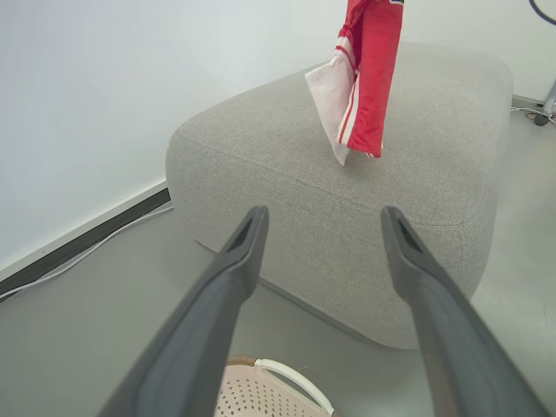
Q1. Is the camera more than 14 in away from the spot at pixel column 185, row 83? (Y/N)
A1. Y

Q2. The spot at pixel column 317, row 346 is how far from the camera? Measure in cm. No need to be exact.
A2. approx. 52 cm

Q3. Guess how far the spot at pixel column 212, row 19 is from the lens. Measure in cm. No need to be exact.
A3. approx. 74 cm

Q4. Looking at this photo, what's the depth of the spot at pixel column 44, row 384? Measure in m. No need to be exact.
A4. approx. 0.50 m

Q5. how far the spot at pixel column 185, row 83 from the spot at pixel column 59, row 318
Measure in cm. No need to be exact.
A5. approx. 60 cm

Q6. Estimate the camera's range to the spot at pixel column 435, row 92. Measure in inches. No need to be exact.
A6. approx. 20 in

